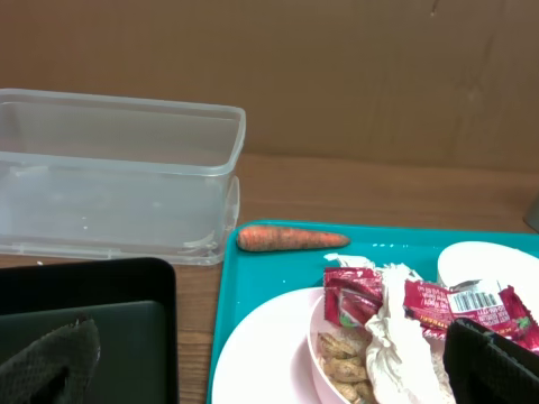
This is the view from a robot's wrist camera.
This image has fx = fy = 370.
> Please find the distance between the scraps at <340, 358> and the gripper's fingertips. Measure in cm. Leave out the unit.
17.8
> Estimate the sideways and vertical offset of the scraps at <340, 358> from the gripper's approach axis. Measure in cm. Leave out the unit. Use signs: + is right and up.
[4.7, -13.4]
